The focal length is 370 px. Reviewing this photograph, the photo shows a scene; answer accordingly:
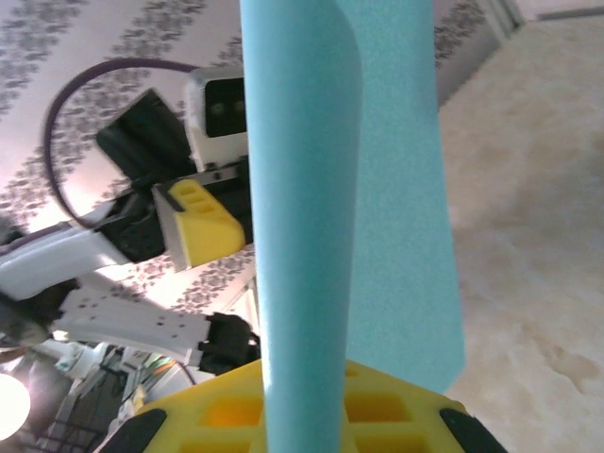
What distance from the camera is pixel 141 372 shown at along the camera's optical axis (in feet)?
3.286

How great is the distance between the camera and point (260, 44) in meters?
0.041

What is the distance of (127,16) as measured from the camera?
24.55 inches

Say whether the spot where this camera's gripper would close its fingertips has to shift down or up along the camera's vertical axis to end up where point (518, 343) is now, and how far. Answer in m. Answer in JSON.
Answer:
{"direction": "down", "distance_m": 0.079}

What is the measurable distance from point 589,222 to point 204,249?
406 millimetres

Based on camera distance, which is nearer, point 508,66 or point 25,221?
point 508,66

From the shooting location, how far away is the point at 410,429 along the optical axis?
0.059 meters

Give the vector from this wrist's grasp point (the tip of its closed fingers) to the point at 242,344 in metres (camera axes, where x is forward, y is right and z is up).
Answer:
(0.450, -0.089, -0.132)

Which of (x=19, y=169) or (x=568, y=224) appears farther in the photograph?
(x=19, y=169)

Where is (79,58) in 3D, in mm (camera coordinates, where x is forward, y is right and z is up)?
(633, -384, 297)

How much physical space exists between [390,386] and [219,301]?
2.836 feet

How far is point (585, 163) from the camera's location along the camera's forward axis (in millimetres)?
438

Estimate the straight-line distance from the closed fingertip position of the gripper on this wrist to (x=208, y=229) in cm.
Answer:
12.8

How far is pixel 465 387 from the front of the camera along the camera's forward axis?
38.3 cm

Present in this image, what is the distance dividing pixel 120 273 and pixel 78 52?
0.443m

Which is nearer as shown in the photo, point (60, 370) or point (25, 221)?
point (25, 221)

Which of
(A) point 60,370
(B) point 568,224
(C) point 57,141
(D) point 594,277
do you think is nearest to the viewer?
(D) point 594,277

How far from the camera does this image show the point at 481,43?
2.532ft

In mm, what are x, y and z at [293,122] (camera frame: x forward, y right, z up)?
(41, -1, 12)

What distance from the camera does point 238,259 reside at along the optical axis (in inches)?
33.94

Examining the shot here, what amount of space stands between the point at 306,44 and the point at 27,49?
78.7 centimetres

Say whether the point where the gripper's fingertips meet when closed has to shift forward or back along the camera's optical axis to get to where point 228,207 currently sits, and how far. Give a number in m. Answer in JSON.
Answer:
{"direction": "forward", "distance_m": 0.183}

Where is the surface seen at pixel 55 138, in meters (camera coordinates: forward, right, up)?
(0.674, -0.453, 0.169)

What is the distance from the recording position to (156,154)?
0.325 metres

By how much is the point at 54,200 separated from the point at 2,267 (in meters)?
0.367

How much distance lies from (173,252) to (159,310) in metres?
0.332

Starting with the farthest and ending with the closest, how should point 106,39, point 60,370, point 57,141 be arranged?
point 60,370
point 57,141
point 106,39
